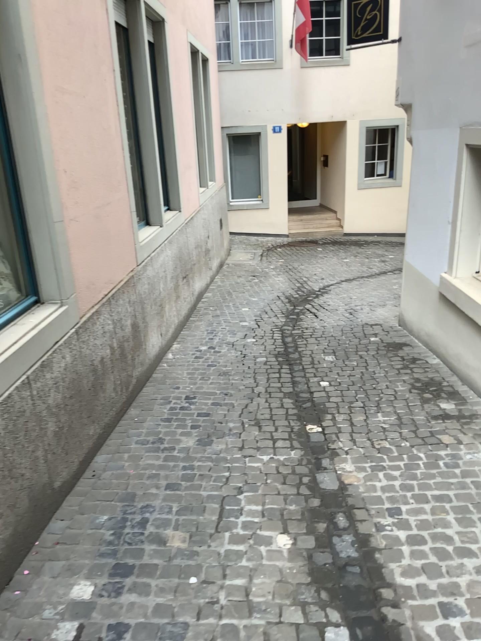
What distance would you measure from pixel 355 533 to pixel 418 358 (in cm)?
260

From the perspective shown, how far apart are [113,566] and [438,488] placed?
5.51ft

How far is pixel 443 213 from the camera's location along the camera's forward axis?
4.50 m

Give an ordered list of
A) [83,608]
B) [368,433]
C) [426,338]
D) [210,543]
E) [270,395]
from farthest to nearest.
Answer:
[426,338] → [270,395] → [368,433] → [210,543] → [83,608]

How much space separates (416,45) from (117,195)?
9.05ft

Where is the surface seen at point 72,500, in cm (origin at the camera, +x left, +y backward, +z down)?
(88, -280, 98)

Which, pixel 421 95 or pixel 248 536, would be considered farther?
pixel 421 95

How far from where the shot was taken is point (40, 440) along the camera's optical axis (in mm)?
2580

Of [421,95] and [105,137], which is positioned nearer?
[105,137]

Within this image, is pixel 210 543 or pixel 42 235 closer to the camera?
pixel 210 543

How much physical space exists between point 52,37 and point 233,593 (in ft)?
9.84

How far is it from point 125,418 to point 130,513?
117 cm

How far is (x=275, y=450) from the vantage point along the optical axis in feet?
10.9

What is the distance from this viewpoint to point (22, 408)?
2418 mm

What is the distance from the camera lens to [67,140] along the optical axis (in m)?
3.21

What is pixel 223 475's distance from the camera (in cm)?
304

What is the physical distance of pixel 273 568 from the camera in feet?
7.58

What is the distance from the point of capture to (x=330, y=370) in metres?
4.60

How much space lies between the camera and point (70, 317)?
2.96m

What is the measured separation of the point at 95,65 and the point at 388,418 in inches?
119

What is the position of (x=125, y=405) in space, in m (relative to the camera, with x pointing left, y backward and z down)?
(0.85, -3.99, 0.69)

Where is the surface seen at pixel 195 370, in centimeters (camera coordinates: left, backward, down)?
(39, -475, 51)

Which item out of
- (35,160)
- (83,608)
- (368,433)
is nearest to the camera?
(83,608)
